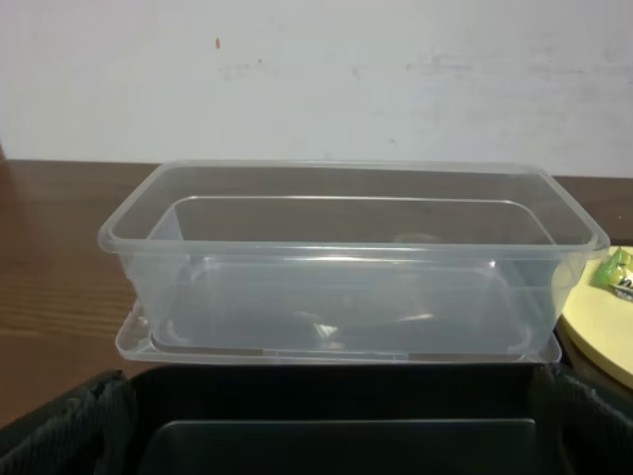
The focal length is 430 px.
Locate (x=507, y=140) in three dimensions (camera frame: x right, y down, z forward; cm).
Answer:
(25.2, -12.8, 55.7)

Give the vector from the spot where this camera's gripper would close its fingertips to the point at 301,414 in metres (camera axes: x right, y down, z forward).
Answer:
(-0.011, 0.076, 0.171)

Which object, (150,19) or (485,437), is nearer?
(485,437)

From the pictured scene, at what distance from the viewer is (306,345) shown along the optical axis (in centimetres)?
30.7

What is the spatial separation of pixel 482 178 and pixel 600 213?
9.08 inches

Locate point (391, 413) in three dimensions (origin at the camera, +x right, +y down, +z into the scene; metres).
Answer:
(0.047, 0.110, 0.264)

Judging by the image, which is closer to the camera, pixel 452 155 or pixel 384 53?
pixel 384 53

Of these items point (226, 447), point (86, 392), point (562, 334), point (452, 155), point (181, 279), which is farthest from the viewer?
point (452, 155)

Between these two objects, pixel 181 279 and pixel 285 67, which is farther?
pixel 285 67

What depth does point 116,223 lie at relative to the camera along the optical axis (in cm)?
28.5

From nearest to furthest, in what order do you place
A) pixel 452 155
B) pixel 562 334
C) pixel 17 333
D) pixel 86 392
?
pixel 86 392 < pixel 562 334 < pixel 17 333 < pixel 452 155

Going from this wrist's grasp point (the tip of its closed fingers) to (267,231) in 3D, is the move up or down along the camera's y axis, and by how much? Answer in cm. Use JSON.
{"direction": "up", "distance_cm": 3.9}

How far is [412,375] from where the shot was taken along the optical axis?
25.8cm

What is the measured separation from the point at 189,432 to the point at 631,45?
23.85 inches

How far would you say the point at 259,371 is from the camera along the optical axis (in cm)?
25.9

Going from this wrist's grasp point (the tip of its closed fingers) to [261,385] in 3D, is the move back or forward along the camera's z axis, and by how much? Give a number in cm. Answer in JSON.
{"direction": "forward", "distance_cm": 16.6}

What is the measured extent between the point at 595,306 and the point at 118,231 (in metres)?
0.369

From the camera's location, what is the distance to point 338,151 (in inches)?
23.24

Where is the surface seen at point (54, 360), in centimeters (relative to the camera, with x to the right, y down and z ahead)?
(-19.3, 9.1, 31.8)

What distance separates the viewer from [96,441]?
0.282 ft

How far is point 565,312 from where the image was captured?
332 mm

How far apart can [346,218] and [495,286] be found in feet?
0.509

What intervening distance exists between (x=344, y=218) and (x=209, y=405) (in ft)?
0.634

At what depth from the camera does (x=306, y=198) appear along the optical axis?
1.238ft

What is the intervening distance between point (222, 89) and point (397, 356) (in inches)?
16.75

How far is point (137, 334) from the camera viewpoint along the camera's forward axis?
0.334 metres

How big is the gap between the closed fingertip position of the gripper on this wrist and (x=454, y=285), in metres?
0.189
